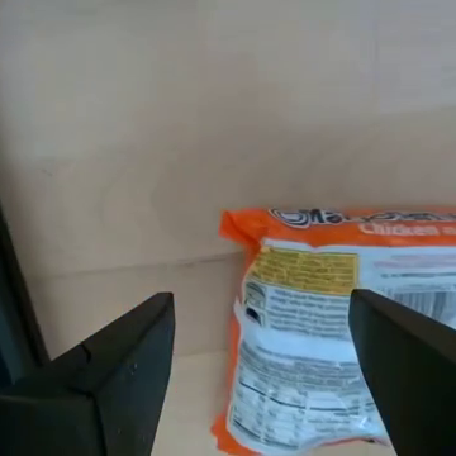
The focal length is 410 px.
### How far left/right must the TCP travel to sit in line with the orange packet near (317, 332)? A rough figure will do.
2 cm right

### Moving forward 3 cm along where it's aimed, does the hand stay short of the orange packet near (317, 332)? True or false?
false

